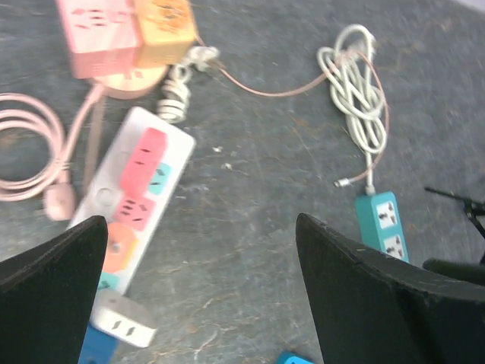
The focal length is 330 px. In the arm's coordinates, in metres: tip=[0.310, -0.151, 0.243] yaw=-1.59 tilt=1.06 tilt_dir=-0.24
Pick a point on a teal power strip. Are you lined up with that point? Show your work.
Teal power strip: pixel (377, 208)
Where the gripper would land if lowered vertically: (128, 226)
Error right in the picture ≈ 0.345 m
Error up in the picture ≈ 0.024 m
Picture right, in the arm's axes = (cos(yaw), sin(yaw)) = (cos(-1.59), sin(-1.59)) = (-0.019, -1.000)
Picture up, in the arm's axes = (-sin(yaw), cos(yaw)) = (1.000, -0.019)
Move = error right * picture right + error up * picture up = 0.345 * (-0.019, -1.000) + 0.024 * (1.000, -0.019) = (0.017, -0.345) m
New position = tip + move = (0.310, -0.151) + (0.017, -0.345) = (0.327, -0.496) m
Length of the move = sqrt(0.017^2 + (-0.345)^2) = 0.345 m
Lined up (within 0.02 m)? 0.345 >= 0.02, so no
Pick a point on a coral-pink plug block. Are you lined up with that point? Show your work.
Coral-pink plug block: pixel (99, 20)
Where the gripper would land if lowered vertically: (128, 226)
Error right in the picture ≈ -0.040 m
Error up in the picture ≈ 0.178 m
Picture right, in the arm's axes = (cos(yaw), sin(yaw)) = (cos(-1.59), sin(-1.59)) = (-0.019, -1.000)
Picture up, in the arm's axes = (-sin(yaw), cos(yaw)) = (1.000, -0.019)
Move = error right * picture right + error up * picture up = -0.040 * (-0.019, -1.000) + 0.178 * (1.000, -0.019) = (0.179, 0.037) m
New position = tip + move = (0.310, -0.151) + (0.179, 0.037) = (0.489, -0.114) m
Length of the move = sqrt(0.179^2 + 0.037^2) = 0.183 m
Lined up (within 0.02 m)? 0.183 >= 0.02, so no
